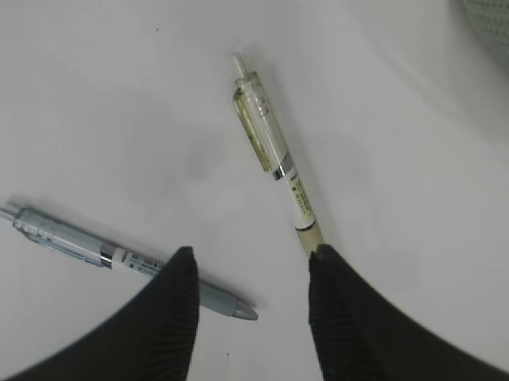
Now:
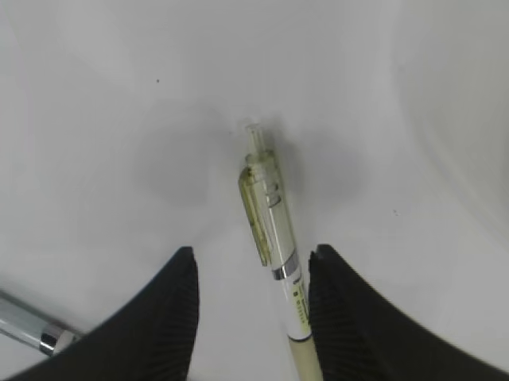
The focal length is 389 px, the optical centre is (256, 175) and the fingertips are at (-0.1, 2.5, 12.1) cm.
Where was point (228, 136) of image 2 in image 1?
[218, 65]
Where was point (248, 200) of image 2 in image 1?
[244, 117]
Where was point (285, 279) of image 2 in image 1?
[284, 176]
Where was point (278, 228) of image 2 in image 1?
[271, 134]
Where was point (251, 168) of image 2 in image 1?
[241, 88]
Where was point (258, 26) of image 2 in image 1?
out of view
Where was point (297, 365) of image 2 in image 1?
[304, 249]
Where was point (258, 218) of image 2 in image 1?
[255, 133]
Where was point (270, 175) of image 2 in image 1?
[256, 91]
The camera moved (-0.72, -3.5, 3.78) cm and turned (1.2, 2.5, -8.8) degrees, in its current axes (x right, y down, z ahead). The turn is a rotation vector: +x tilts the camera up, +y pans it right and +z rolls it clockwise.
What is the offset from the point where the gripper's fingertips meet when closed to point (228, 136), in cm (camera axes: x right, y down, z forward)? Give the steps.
In image 1: (218, 65)
Lens distortion: small
With the camera's turn undone = (218, 65) rotated by (-1.2, -2.5, 8.8) degrees = (218, 67)
Parallax in y = 67 - 136 = -69 px
Pixels from centre = 67 - 175 = -108 px
Depth = (focal length · move down - pixels from centre · move ahead) / parallax = (389 · (-3.5) - (-108) · 3.78) / (-69) = (-1361.5 - (-408.24)) / (-69) = -953.26 / (-69) = 13.8 cm
Right of the camera = (x - centre x) · depth / focal length = (228 - 256) · 13.8 / 389 = -1.0 cm
Down from the camera = (y - centre y) · depth / focal length = (136 - 175) · 13.8 / 389 = -1.4 cm
Offset = (right, down, depth) - fingertips = (-1.0, -1.4, 13.8) - (-0.1, 2.5, 12.1) = (-0.9, -3.9, 1.7) cm
Is that point where the fingertips would close? no
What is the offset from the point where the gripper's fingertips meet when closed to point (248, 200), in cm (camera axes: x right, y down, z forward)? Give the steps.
In image 1: (244, 117)
Lens distortion: small
With the camera's turn undone = (244, 117) rotated by (-1.2, -2.5, 8.8) degrees = (235, 123)
Parallax in y = 123 - 200 = -77 px
Pixels from centre = 123 - 175 = -52 px
Depth = (focal length · move down - pixels from centre · move ahead) / parallax = (389 · (-3.5) - (-52) · 3.78) / (-77) = (-1361.5 - (-196.56)) / (-77) = -1164.94 / (-77) = 15.1 cm
Right of the camera = (x - centre x) · depth / focal length = (248 - 256) · 15.1 / 389 = -0.3 cm
Down from the camera = (y - centre y) · depth / focal length = (200 - 175) · 15.1 / 389 = 1.0 cm
Offset = (right, down, depth) - fingertips = (-0.3, 1.0, 15.1) - (-0.1, 2.5, 12.1) = (-0.2, -1.5, 3.0) cm
Is that point where the fingertips would close? no
